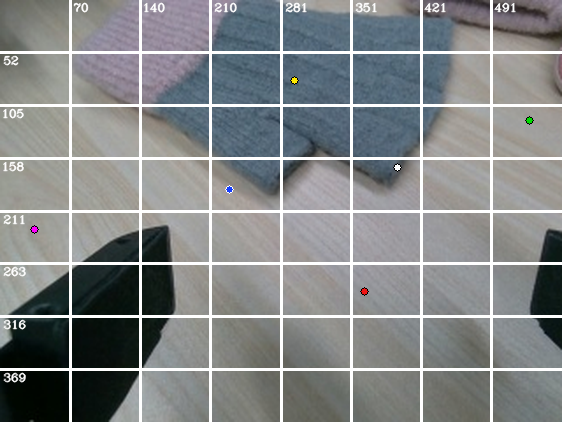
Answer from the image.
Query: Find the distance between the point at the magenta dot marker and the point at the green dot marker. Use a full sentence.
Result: The vector from the point at the magenta dot marker to the point at the green dot marker has a length of 0.201 m.
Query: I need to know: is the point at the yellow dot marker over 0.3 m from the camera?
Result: No.
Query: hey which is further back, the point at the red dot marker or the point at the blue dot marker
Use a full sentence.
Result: Looking at the point at the red dot marker and the point at the blue dot marker, the one further back is the point at the blue dot marker.
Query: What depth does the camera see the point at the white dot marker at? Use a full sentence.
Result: The point at the white dot marker lies at roughly 0.143 m from the camera.
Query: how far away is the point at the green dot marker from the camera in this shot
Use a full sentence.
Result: The image puts the point at the green dot marker at a depth of 0.146 m.
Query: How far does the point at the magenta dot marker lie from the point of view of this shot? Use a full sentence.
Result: Along the camera's viewing axis, the point at the magenta dot marker is 0.154 m out.
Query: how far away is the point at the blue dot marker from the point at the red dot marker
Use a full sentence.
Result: Taking depth into account, the point at the red dot marker and the point at the blue dot marker are 0.065 m apart.
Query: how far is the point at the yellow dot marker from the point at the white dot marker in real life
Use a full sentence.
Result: Taking depth into account, the point at the white dot marker and the point at the yellow dot marker are 0.059 m apart.
